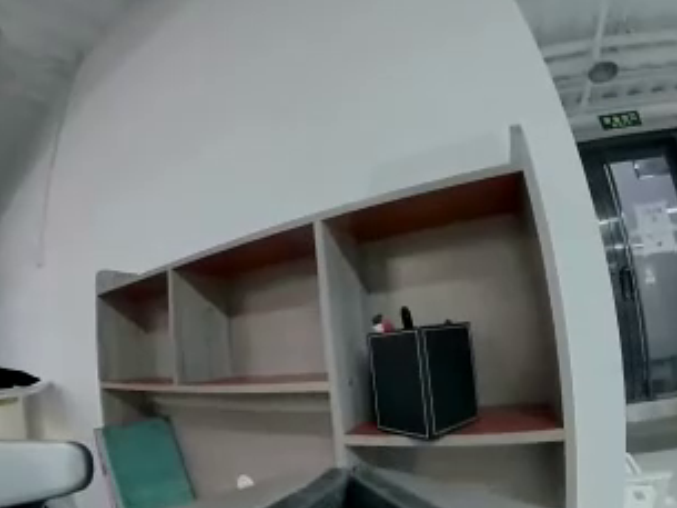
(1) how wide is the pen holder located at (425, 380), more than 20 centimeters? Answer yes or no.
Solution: No.
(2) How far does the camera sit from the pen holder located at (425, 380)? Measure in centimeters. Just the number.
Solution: 32.5
